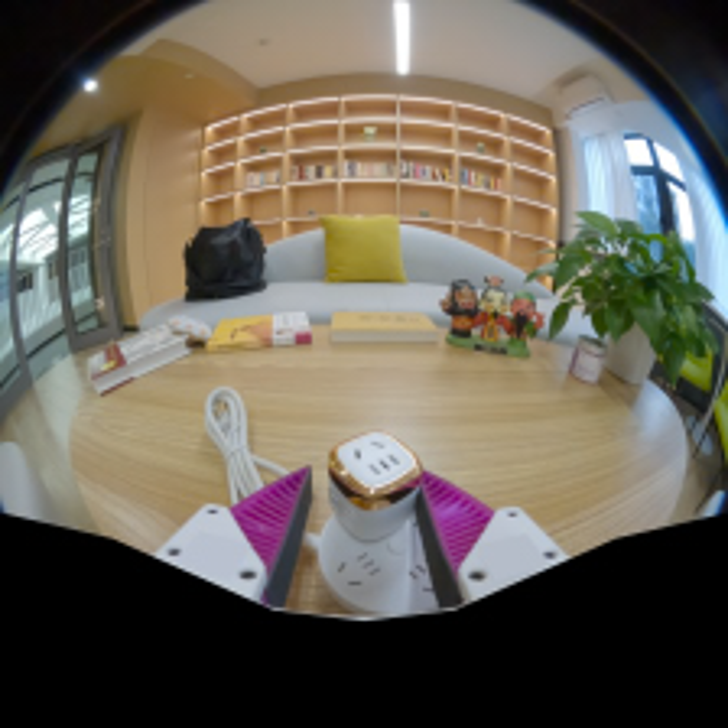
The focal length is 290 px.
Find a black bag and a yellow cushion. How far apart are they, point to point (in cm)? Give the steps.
Black bag: at (229, 261), depth ~ 100.4 cm
Yellow cushion: at (359, 248), depth ~ 129.9 cm
Difference across the image ~ 54.0 cm
Depth difference = 129.9 - 100.4 = 29.5 cm
Straight-line distance = sqrt(difference across the image**2 + depth difference**2) = sqrt(54.0**2 + 29.5**2) = 61.5 cm
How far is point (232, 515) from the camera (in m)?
0.093
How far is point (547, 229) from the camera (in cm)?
237.2
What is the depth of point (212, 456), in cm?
25.0
